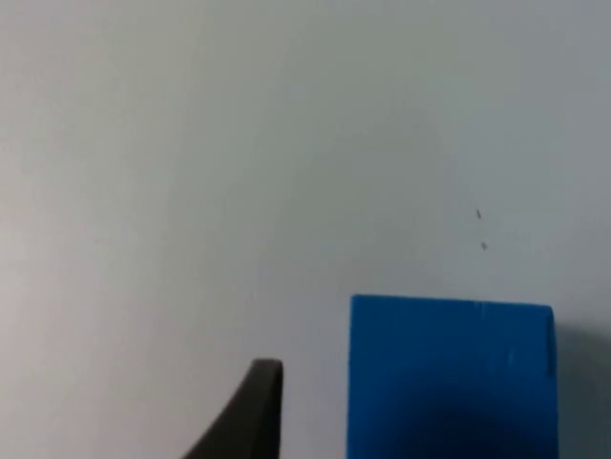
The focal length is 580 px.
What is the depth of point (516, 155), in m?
0.198
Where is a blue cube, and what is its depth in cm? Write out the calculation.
Position in the image: (450, 378)
Endpoints: (348, 377), (557, 377)
Span in pixels = 557 - 348 = 209 px
Physical span ≈ 4.7 cm
Distance = focal length * physical span / span in pixels = 580 * 4.7 / 209 = 13.0 cm
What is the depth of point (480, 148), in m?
0.200
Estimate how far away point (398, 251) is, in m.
0.198
